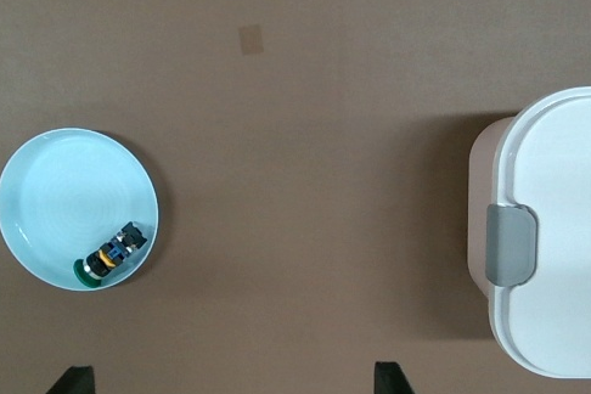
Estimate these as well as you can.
the blue plate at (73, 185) height off gripper centerline, wrist view (inches; positive means up): 1.5
the blue plate depth (from camera) (inches): 21.2
lateral move to align with the blue plate (inches; use signs: + is left): 8.4
